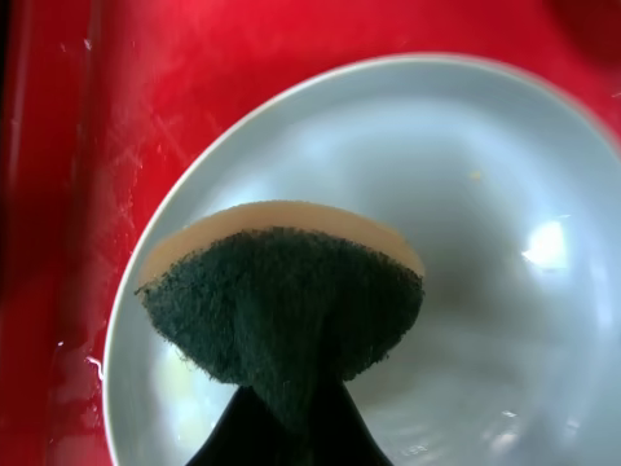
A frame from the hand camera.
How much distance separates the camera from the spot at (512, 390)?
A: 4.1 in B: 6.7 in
B
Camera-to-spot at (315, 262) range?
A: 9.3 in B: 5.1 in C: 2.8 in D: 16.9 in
C
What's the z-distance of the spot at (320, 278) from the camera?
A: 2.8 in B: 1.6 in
A
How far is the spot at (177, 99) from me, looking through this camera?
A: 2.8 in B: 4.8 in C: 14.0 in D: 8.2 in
B
